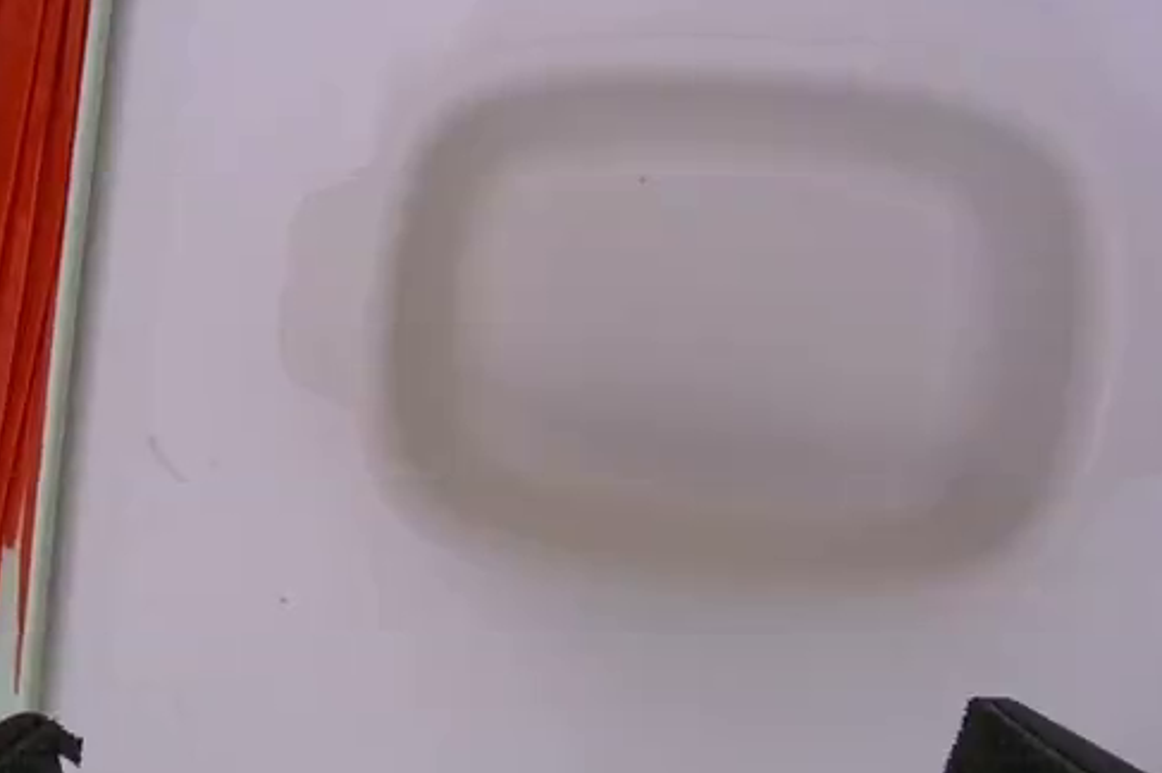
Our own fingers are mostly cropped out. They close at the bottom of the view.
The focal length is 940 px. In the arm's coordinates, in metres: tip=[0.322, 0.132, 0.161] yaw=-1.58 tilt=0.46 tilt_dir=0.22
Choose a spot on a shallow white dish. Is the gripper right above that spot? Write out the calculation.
Shallow white dish: at (731, 311)
Where the gripper would land: (587, 528)
Gap right in the image ≈ 0.044 m
Gap up in the image ≈ 0.065 m
Image right, in the arm's axes = (cos(yaw), sin(yaw)) = (cos(-1.58), sin(-1.58)) = (-0.009, -1.000)
Image up, in the arm's axes = (-sin(yaw), cos(yaw)) = (1.000, -0.009)
Move = gap right × image right + gap up × image up = 0.044 × (-0.009, -1.000) + 0.065 × (1.000, -0.009) = (0.065, -0.045) m
Target = tip + move = (0.322, 0.132) + (0.065, -0.045) = (0.387, 0.087) m
Distance to move = √(0.065² + (-0.045)²) = 0.079 m
Lined up (within 0.02 m)? 0.079 ≥ 0.02, so no
